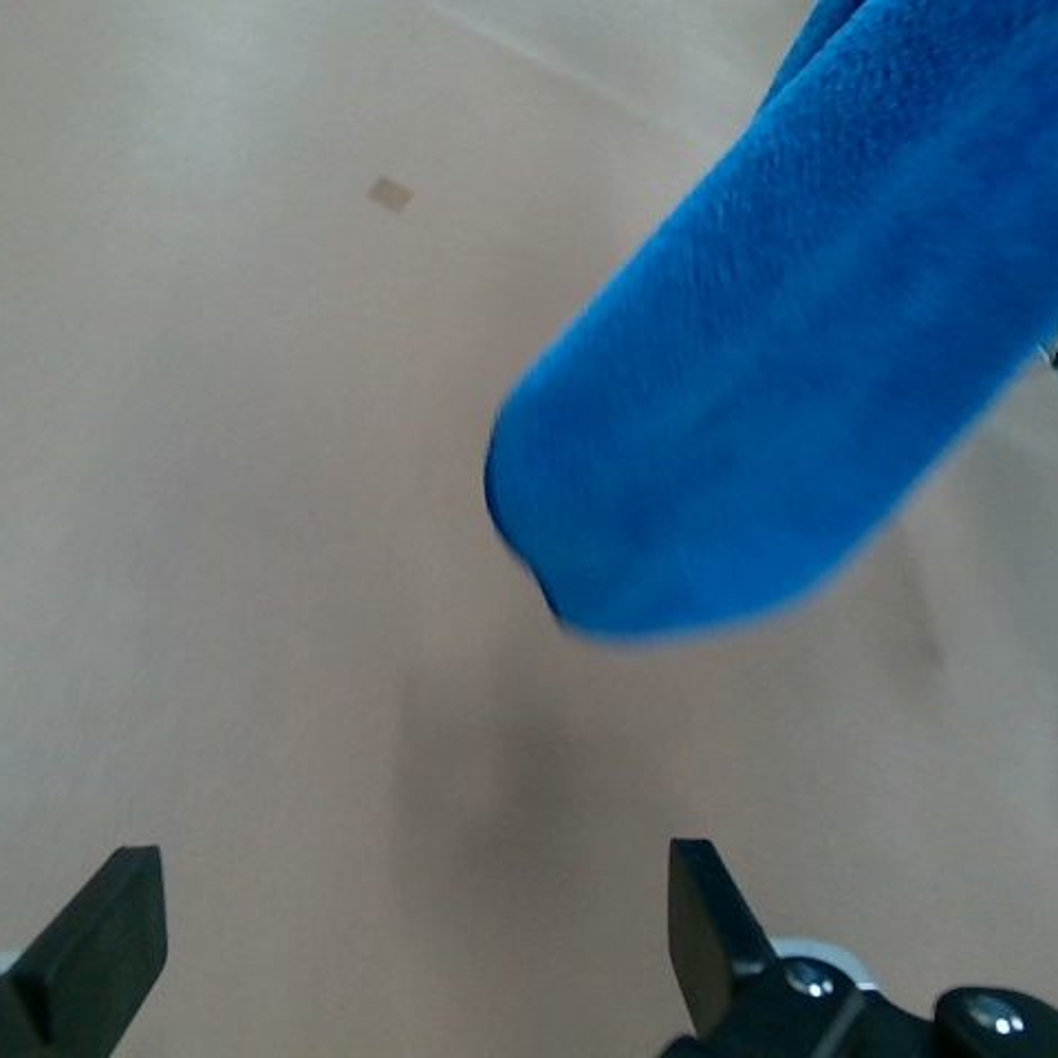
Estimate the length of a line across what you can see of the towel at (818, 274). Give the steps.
True size ≈ 8.7 cm
Edge pixels: (702, 182), (984, 406)
Size in pixels = √((984 − 702)² + (406 − 182)²) = 360 px
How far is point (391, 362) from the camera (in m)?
0.48
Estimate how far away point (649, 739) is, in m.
0.42
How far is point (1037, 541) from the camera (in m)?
0.70
